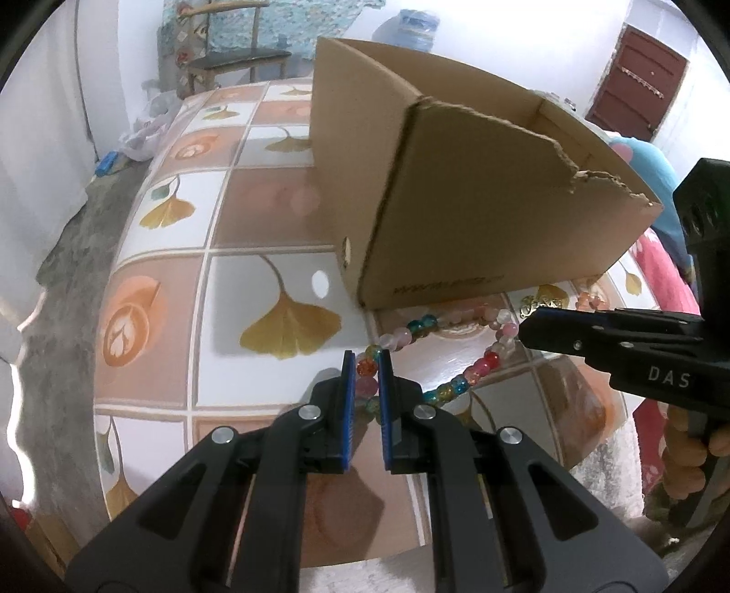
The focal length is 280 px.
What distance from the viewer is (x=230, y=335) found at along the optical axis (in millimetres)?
129

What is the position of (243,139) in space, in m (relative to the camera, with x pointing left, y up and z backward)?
(0.127, 0.156, -0.237)

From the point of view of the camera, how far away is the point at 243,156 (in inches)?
8.61

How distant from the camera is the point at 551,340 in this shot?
4.90 inches

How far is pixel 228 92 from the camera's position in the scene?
0.330 meters

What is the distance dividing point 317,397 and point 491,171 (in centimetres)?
9.7

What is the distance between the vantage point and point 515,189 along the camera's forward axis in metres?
0.094

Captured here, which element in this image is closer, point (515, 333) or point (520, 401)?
point (520, 401)

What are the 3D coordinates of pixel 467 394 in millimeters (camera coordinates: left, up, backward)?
(-54, -55, -135)

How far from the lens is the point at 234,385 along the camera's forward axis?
0.380 feet

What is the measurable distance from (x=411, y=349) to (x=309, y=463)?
91 millimetres

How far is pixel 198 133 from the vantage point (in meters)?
0.237

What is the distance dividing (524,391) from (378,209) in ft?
0.441

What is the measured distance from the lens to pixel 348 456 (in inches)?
2.69

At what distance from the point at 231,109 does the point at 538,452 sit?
431mm

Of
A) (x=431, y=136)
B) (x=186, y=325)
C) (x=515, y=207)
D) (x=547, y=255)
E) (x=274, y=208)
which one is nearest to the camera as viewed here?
(x=431, y=136)

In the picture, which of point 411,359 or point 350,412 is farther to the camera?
point 411,359

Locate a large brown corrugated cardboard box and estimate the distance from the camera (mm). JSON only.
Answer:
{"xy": [492, 218], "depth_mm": 107}
